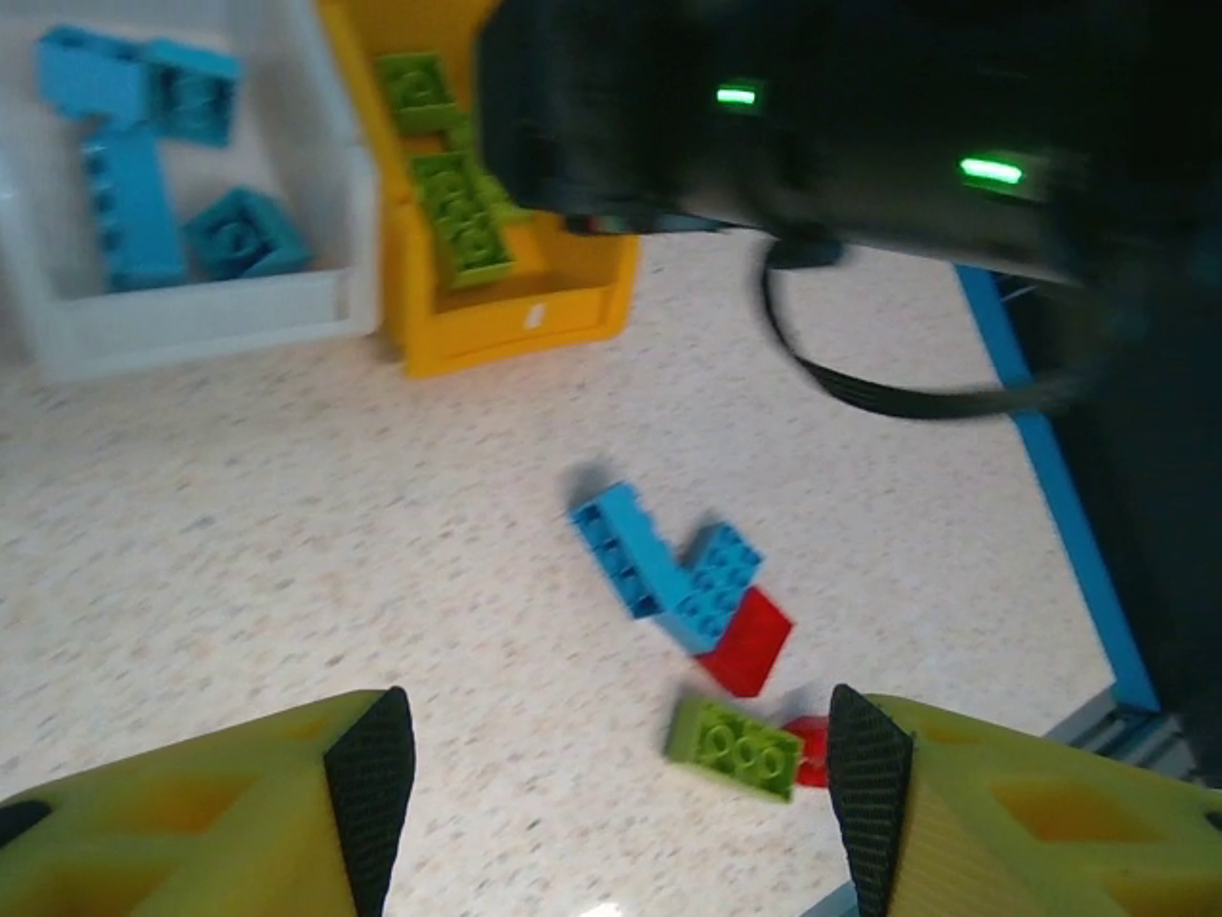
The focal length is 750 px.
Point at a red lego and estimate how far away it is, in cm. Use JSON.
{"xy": [739, 663], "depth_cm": 36.9}
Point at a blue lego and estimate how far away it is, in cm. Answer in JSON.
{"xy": [243, 237], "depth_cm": 30.8}
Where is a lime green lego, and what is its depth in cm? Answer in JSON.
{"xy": [718, 740], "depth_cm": 35.5}
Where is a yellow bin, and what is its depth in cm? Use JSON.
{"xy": [566, 295], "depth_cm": 35.1}
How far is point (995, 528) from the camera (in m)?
0.543
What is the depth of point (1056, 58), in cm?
10.4
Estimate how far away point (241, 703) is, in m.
0.277
